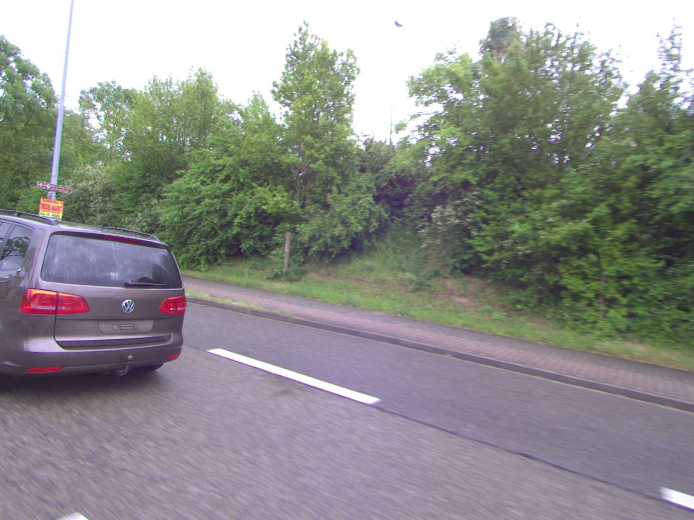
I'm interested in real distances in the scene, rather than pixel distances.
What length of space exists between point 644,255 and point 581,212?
1788 millimetres

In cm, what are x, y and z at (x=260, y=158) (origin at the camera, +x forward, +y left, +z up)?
(1676, 327, 374)

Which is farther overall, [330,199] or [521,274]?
[330,199]

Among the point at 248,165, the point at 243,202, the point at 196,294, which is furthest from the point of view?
the point at 248,165

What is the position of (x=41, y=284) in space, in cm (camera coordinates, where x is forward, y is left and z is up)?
(364, 247, -20)

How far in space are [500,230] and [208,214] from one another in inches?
481

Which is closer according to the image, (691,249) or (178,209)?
(691,249)

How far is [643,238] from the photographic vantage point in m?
10.1

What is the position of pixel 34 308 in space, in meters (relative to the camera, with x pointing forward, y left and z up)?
(3.67, 2.55, -0.38)

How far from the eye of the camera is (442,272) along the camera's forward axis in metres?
14.2

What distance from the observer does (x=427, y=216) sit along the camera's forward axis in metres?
16.4

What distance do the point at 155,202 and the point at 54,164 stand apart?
13.4 feet

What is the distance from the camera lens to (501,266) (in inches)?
543

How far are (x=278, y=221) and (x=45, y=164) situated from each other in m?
9.11

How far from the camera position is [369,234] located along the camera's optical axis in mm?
17705

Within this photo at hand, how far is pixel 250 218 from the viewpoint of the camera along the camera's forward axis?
1868 centimetres

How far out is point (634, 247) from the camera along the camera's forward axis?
1004 centimetres

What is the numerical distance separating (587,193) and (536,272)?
238 centimetres

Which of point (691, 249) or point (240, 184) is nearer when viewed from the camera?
point (691, 249)

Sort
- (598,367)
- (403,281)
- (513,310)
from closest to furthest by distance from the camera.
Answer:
(598,367) < (513,310) < (403,281)

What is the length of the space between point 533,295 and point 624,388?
18.4 ft

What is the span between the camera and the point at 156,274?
4.94m

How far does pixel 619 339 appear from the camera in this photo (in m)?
9.82
